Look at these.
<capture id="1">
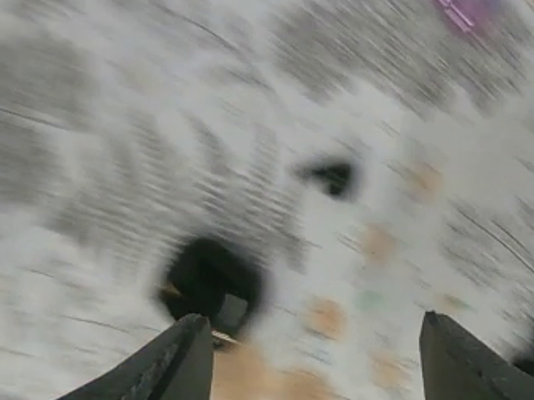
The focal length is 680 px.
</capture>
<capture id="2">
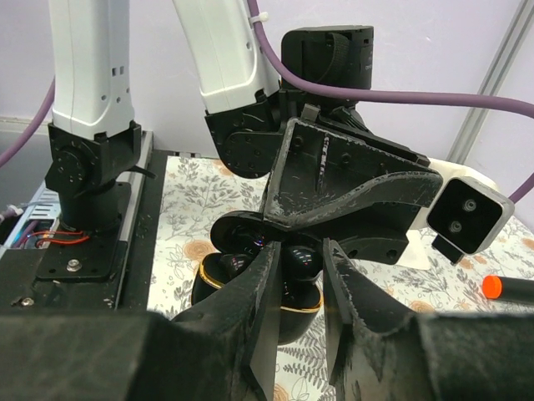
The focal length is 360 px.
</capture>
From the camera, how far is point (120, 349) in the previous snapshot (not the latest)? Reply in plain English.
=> Point (120, 349) in the previous snapshot (not the latest) is at a depth of 36.4 centimetres.
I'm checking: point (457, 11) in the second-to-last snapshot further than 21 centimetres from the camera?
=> yep
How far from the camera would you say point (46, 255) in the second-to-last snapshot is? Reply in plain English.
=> The camera depth at point (46, 255) in the second-to-last snapshot is 38.9 centimetres.
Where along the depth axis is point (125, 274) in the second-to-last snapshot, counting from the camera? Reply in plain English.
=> The camera sees point (125, 274) in the second-to-last snapshot at a depth of 36.5 centimetres.
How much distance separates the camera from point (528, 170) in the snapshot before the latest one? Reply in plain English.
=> The distance from the camera to point (528, 170) in the snapshot before the latest one is 27.9 centimetres.
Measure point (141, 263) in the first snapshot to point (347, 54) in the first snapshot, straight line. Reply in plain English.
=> As the crow flies, point (141, 263) in the first snapshot to point (347, 54) in the first snapshot is 15.0 centimetres.
